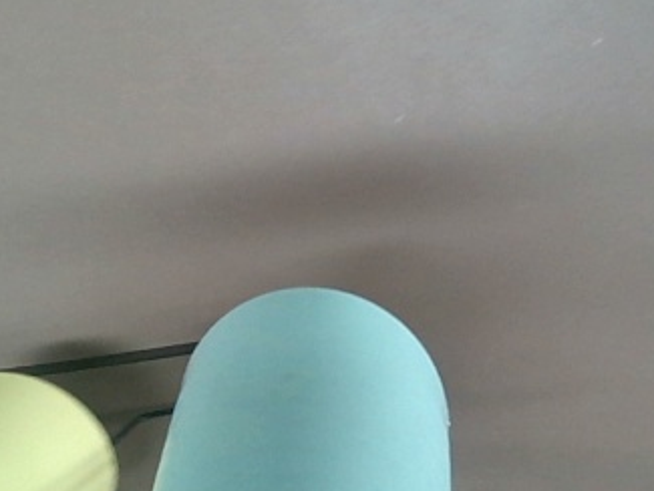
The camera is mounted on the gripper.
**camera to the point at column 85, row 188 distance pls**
14.3 in.

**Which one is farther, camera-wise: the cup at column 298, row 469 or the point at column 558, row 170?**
The point at column 558, row 170.

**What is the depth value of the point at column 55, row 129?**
14.2 in.

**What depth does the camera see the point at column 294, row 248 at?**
14.2 in.

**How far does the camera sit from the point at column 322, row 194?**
14.0 in.

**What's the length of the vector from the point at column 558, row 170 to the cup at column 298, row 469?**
9.7 in.

